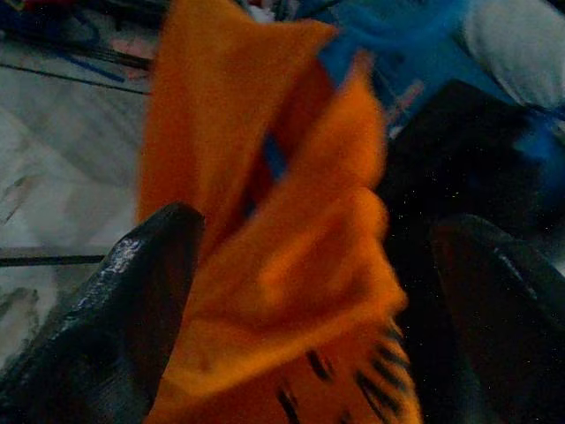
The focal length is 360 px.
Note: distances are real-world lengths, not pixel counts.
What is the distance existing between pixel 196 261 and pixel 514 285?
0.249ft

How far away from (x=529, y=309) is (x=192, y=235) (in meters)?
0.07

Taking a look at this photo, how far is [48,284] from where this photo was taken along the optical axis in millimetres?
748

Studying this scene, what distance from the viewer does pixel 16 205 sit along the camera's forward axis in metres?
0.81

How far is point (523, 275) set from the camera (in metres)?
0.07

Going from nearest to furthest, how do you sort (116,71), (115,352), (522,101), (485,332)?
(115,352) < (485,332) < (522,101) < (116,71)

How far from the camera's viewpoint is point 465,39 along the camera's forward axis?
642 mm

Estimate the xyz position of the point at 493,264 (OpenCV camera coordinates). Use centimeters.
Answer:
(4.4, 1.2, 7.3)

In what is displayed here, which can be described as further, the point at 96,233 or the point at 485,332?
the point at 96,233

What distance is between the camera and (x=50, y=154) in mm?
908

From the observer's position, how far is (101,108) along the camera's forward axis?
41.67 inches

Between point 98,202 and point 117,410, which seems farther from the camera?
point 98,202

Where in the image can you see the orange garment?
(266,221)

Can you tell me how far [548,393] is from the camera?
0.06m

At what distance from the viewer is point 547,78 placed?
526mm

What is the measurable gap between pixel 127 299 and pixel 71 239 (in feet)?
2.92

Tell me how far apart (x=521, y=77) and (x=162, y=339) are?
675 mm

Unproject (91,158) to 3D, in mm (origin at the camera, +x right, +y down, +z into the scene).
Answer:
(-507, -127, 947)
